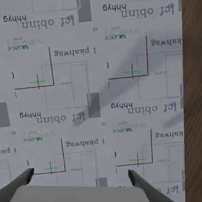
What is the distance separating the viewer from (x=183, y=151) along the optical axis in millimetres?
202

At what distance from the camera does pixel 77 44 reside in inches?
6.93

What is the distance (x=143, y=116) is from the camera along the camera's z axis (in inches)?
7.58

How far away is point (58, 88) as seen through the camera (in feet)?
0.59

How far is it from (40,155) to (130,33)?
0.14 meters

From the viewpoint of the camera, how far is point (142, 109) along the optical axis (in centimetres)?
19.1

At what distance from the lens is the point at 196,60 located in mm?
187

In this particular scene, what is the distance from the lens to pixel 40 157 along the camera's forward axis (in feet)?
0.63

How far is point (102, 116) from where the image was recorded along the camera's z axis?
7.45 inches

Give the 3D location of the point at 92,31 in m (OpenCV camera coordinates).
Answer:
(-0.007, -0.058, 0.175)

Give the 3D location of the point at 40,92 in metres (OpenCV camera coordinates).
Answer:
(-0.053, -0.007, 0.181)

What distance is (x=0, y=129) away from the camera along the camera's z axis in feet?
0.60

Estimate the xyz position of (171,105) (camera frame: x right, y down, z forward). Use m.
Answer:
(0.062, 0.004, 0.193)
